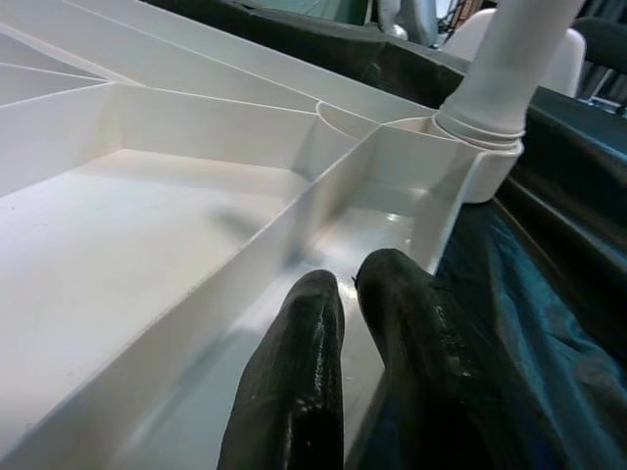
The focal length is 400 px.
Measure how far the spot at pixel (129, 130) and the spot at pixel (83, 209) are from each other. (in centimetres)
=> 5.8 centimetres
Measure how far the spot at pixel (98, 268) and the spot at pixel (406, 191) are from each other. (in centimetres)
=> 17.0 centimetres
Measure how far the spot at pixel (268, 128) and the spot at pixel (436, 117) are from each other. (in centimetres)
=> 10.7 centimetres
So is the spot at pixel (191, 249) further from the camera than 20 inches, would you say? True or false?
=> false
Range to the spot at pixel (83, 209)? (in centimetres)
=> 16.9 centimetres
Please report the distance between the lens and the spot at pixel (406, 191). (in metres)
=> 0.242 metres
